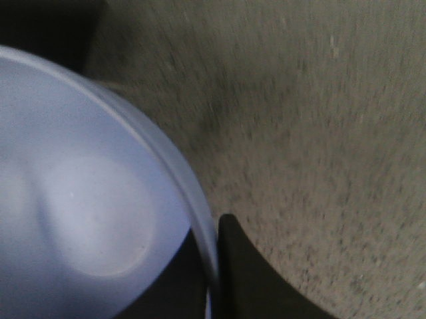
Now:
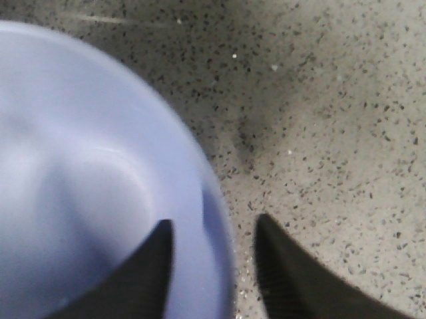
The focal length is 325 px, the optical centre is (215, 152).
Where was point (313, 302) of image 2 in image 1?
on the gripper
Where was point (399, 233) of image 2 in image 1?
[341, 242]
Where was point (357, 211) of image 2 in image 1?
[315, 226]
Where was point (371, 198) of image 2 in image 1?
[323, 219]
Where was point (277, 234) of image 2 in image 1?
on the gripper
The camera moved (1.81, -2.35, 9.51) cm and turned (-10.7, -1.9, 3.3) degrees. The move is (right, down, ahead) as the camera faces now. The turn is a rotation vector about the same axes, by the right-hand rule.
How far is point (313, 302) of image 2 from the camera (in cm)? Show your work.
Same point in image 1: it moves with the camera, so can't triangulate
Depth: about 6.6 cm
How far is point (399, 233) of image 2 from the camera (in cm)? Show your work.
Same point in image 1: (341, 242)
Lens distortion: small
With the camera's turn undone = (341, 242) rotated by (10.7, 1.9, -3.3) degrees = (353, 172)
Parallax in y = 172 - 233 = -61 px
Pixels from centre = 172 - 152 = 20 px
Depth = (focal length * move down - pixels from centre * move ahead) / parallax = (325 * (-2.35) - 20 * 9.51) / (-61) = (-763.75 - 190.2) / (-61) = -953.95 / (-61) = 15.6 cm
